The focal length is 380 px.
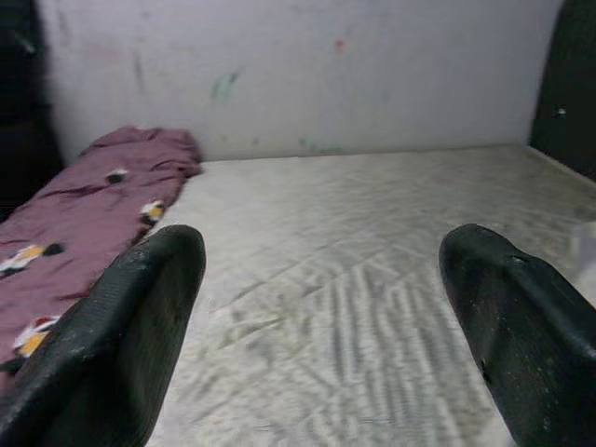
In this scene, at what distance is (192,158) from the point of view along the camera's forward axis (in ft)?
4.325

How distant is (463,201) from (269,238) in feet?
1.740

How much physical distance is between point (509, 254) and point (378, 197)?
1.000 metres

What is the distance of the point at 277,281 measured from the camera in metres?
0.757

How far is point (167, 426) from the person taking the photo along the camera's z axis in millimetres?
499

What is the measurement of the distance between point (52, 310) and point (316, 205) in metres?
0.646

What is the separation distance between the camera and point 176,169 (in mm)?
1244

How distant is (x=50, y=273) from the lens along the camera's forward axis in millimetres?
802

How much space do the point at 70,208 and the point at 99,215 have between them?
0.397ft

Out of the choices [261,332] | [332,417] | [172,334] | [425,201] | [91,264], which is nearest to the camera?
[172,334]

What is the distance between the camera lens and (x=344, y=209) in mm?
1006

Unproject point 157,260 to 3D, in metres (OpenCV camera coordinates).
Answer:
(-0.029, 0.007, 0.076)

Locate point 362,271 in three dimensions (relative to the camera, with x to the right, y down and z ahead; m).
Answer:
(0.127, 0.095, 0.766)

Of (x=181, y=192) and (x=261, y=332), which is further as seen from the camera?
(x=181, y=192)

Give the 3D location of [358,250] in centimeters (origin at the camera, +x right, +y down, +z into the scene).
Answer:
(12.9, 5.7, 83.1)

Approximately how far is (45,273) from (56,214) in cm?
29.1

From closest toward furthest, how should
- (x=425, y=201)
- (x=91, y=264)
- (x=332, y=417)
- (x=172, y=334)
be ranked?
(x=172, y=334)
(x=332, y=417)
(x=91, y=264)
(x=425, y=201)

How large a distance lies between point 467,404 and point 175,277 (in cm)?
53.5

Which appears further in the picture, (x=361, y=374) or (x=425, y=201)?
(x=425, y=201)

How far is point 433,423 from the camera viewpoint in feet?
1.565

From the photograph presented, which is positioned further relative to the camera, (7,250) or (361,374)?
(7,250)

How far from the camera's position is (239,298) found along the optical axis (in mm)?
719

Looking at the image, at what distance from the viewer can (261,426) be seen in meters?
0.489
